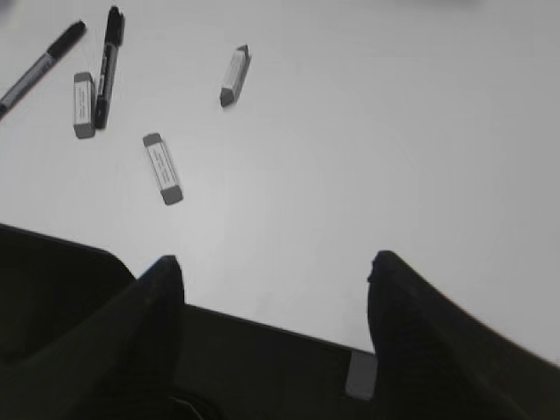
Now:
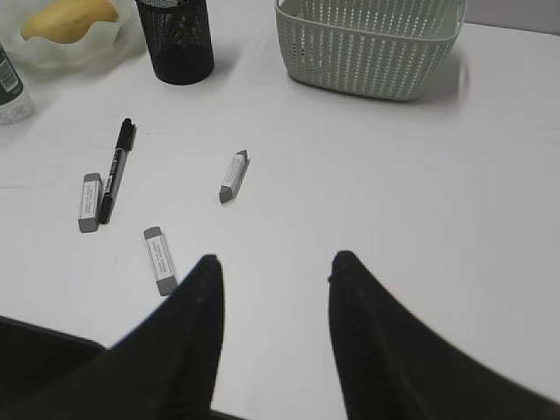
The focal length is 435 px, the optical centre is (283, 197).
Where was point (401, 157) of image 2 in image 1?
[417, 51]
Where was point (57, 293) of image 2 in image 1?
[61, 201]
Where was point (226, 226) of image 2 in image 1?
[228, 132]
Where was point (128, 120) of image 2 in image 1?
[115, 9]
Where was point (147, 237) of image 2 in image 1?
[147, 144]
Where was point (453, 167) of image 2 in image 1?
[473, 64]
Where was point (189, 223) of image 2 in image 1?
[189, 129]
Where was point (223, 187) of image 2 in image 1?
[223, 89]
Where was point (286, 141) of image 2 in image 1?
[290, 34]
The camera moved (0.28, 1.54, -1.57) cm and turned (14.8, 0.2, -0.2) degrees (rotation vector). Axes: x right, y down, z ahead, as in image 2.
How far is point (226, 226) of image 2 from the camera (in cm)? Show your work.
Same point in image 1: (228, 132)
Lens distortion: small
With the camera's turn undone = (228, 132) rotated by (-14.8, -0.2, 0.2) degrees = (227, 245)
Shift in y = 245 - 226 = 19 px
Pixels from centre = 245 - 197 = 48 px
Depth = (focal length * move down - pixels from centre * move ahead) / shift = (435 * 1.54 - 48 * (-1.57)) / 19 = (669.9 - (-75.36)) / 19 = 745.26 / 19 = 39.2 cm
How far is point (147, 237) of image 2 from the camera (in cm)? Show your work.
Same point in image 1: (147, 144)
Lens distortion: small
With the camera's turn undone = (147, 144) rotated by (-14.8, -0.2, 0.2) degrees = (145, 257)
Shift in y = 257 - 237 = 20 px
Pixels from centre = 257 - 197 = 60 px
Depth = (focal length * move down - pixels from centre * move ahead) / shift = (435 * 1.54 - 60 * (-1.57)) / 20 = (669.9 - (-94.2)) / 20 = 764.1 / 20 = 38.2 cm
